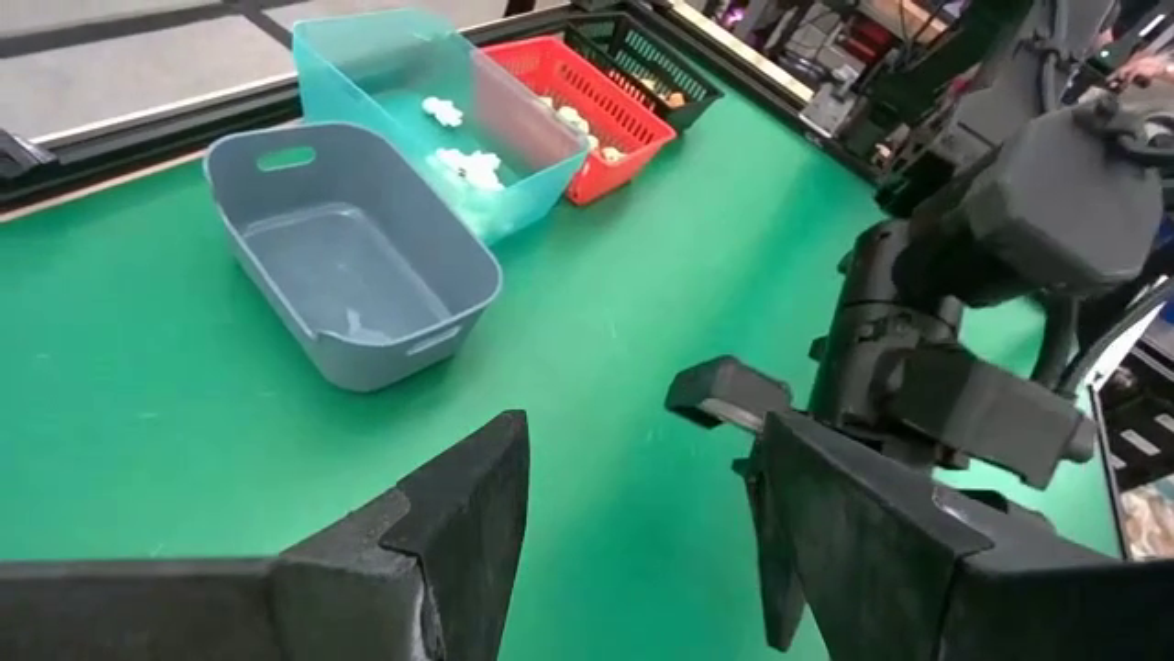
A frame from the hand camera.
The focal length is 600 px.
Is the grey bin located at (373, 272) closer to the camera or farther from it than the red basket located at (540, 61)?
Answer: Closer
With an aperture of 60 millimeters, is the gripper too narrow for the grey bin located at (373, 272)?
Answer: Yes
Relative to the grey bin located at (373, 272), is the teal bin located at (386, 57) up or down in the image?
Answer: Up
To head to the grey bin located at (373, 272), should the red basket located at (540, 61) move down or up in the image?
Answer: Down
